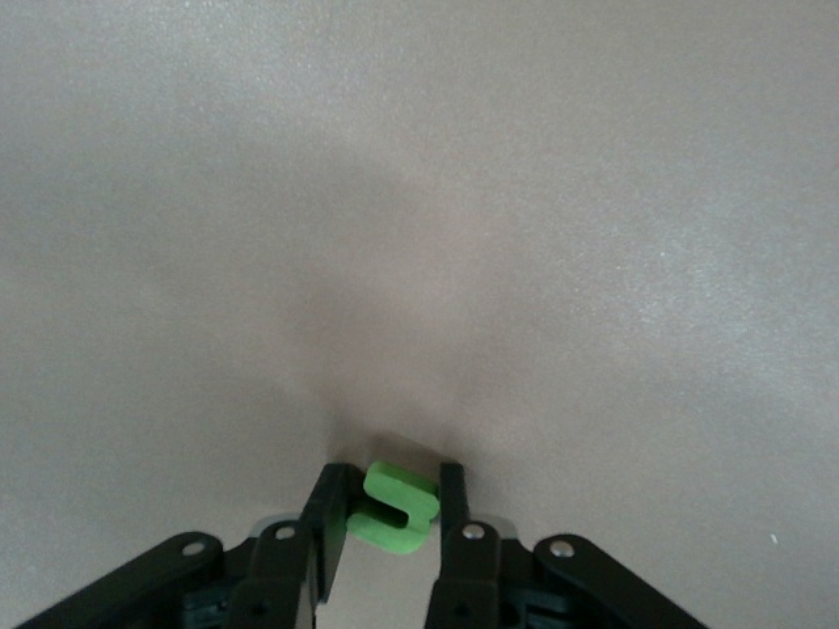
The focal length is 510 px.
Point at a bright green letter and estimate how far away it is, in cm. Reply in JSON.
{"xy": [397, 509], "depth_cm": 15.5}
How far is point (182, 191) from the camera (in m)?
0.14
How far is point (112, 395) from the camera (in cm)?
15.4
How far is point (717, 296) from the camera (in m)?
0.14
